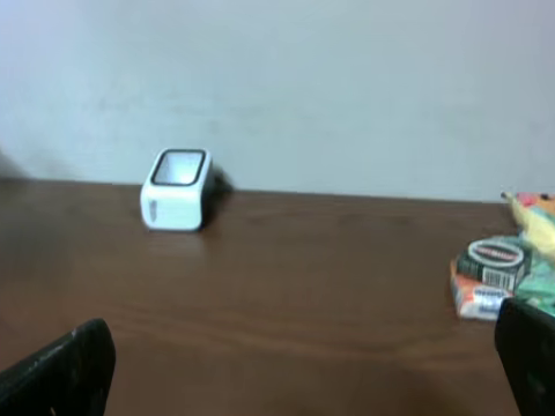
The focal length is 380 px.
### Seen from the camera, does reaching the barcode from its left put the hand between the white scanner and the barcode?
yes

### With a dark bar growing down from the image's top, would the white scanner stay uncovered longer than the barcode?
no

### If the camera image is displayed rotated a half-turn, which side, left or right, would the barcode be on relative to the white scanner?
left

